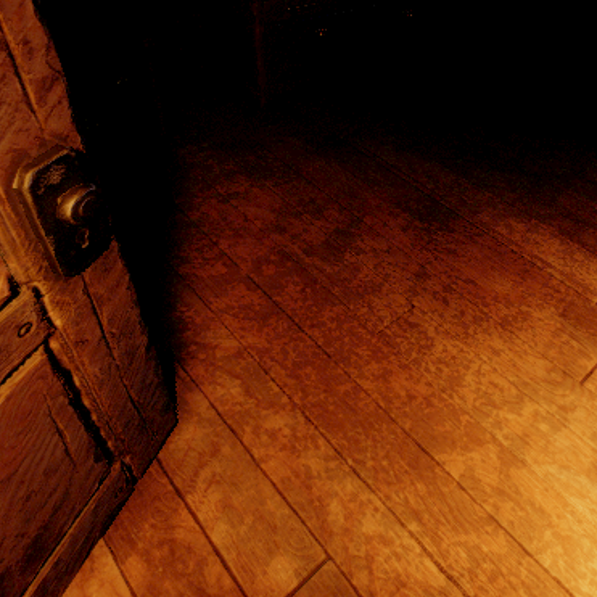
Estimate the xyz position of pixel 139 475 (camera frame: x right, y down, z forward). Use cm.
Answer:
(-51, 58, 189)

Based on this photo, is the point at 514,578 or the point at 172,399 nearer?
the point at 514,578

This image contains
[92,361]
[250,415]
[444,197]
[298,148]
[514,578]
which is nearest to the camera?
[92,361]

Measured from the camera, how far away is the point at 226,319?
238 cm

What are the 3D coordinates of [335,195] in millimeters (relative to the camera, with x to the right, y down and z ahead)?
(232, -619, 3009)

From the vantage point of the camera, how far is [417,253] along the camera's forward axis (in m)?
2.65

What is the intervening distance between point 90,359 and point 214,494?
70 cm

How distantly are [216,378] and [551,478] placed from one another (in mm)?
1332

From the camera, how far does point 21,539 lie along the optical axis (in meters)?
1.43

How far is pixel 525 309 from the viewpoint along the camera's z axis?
2.36m

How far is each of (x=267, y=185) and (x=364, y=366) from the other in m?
1.39

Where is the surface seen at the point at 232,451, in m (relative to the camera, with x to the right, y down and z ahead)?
(-0.22, 0.54, 1.96)

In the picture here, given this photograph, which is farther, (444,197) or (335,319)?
(444,197)

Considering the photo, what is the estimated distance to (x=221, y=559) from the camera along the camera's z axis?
1.72 meters

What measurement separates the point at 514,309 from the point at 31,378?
1.96 m

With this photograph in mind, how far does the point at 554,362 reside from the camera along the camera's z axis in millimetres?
2152

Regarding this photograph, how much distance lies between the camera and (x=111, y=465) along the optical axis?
1.74 meters

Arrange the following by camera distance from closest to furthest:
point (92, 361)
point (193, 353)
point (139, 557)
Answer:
point (92, 361) < point (139, 557) < point (193, 353)

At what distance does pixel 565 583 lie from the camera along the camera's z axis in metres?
1.60

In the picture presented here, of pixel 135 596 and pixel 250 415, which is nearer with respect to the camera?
pixel 135 596

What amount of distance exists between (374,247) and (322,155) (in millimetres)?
936

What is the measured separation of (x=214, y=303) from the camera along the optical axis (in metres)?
2.45

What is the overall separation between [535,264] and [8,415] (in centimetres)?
233
